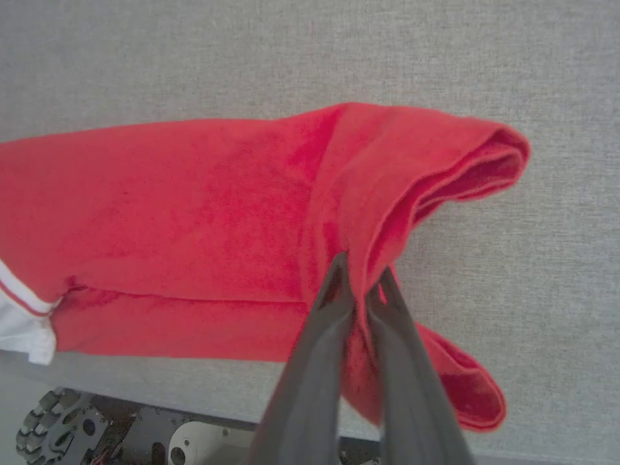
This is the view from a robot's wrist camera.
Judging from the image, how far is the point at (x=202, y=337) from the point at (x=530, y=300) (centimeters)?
17.7 centimeters
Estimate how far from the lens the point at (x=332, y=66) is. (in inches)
6.7 inches
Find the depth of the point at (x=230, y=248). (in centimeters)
18.0 centimeters
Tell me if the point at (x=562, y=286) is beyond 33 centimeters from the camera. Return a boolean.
false
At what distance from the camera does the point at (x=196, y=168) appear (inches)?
7.1 inches
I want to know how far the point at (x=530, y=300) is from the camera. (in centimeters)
14.2 centimeters
